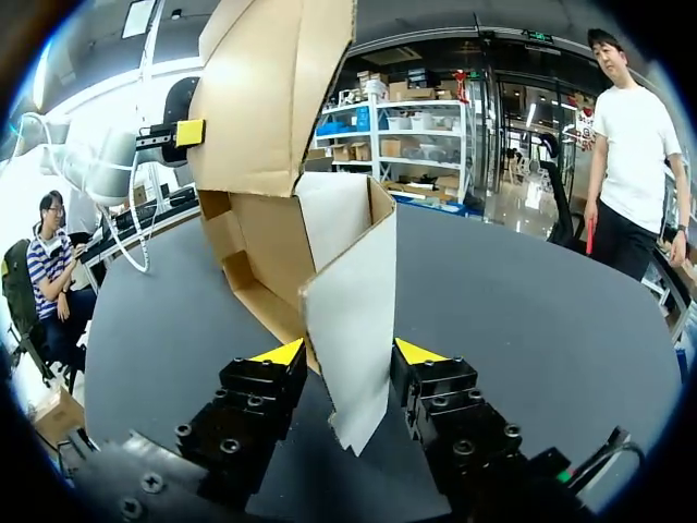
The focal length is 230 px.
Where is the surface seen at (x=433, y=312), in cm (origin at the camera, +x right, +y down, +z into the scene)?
(8.2, 4.9, 21.2)

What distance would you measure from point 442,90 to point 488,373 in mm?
2615

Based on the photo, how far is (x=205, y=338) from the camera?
18.8 centimetres

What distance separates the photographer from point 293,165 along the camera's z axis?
7.2cm

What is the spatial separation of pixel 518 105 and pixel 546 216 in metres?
2.820

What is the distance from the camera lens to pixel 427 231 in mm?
391

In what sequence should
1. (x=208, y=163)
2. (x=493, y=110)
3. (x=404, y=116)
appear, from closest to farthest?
(x=208, y=163)
(x=493, y=110)
(x=404, y=116)

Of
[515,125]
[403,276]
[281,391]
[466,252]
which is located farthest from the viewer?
[515,125]

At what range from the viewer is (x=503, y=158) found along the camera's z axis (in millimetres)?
3939

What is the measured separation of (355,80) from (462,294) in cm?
383.6

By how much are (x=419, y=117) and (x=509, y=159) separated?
3.629 meters

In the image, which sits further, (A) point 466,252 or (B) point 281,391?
(A) point 466,252

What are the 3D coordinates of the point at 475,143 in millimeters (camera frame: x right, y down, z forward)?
(1391, -1330, 2046)

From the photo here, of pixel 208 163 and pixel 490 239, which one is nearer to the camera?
pixel 208 163

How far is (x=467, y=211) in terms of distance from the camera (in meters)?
2.197

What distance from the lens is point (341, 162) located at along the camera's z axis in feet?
10.111

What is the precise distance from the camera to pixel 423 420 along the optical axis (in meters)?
0.060

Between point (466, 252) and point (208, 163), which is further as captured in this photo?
point (466, 252)

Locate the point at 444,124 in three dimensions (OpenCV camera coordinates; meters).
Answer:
(1.047, -1.533, 2.078)

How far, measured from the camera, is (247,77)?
0.262 ft

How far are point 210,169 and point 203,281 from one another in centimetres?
21.0

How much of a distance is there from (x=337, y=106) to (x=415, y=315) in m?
3.416

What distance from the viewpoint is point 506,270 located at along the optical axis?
0.264 meters
